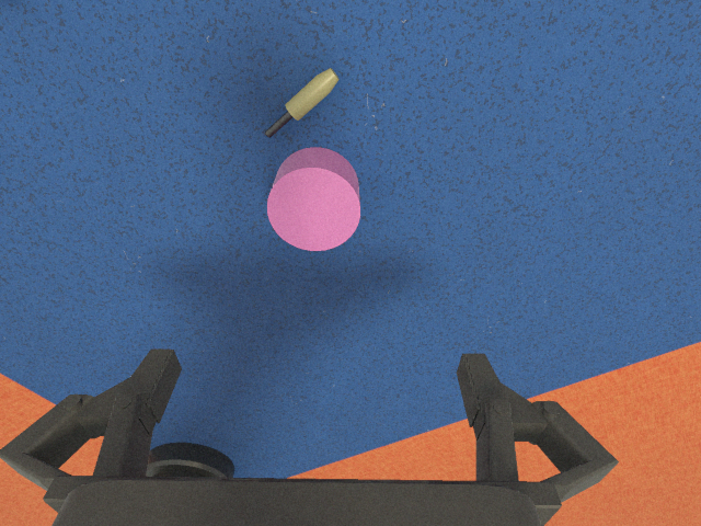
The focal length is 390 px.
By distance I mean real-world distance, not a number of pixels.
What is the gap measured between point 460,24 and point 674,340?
289mm

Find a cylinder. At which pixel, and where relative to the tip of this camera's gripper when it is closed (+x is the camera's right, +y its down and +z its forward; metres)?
(314, 199), offset (-0.007, -0.066, 0.058)

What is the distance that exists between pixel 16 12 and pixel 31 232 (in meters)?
0.123

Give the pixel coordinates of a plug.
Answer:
[306, 99]

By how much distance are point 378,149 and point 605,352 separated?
248 mm

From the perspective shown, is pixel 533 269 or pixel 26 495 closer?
pixel 533 269

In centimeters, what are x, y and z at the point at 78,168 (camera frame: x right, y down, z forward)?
(-15.0, -5.2, 21.3)

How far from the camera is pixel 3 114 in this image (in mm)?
196

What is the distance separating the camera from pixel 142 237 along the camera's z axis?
0.239 meters

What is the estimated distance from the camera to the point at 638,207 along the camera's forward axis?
23.1cm

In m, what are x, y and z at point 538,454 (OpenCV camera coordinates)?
(0.793, 0.807, 1.629)

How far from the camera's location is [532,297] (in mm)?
272

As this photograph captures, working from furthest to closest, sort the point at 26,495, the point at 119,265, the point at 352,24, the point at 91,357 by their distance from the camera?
1. the point at 26,495
2. the point at 91,357
3. the point at 119,265
4. the point at 352,24

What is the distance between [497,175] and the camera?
21.9cm

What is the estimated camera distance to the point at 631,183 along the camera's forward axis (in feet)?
0.729

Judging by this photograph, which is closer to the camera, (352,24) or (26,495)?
(352,24)

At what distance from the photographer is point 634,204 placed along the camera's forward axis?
0.755 feet

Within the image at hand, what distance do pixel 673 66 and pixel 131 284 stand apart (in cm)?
33.1

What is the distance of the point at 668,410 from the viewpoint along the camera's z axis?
57.33 inches
